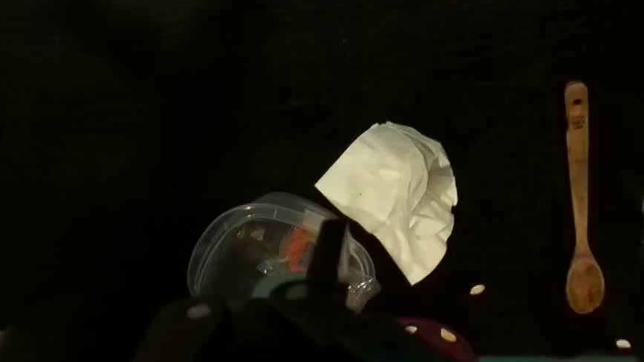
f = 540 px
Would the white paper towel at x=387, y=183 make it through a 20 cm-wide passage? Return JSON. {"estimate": true}
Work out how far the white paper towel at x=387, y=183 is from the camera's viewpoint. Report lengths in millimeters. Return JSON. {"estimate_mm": 572}
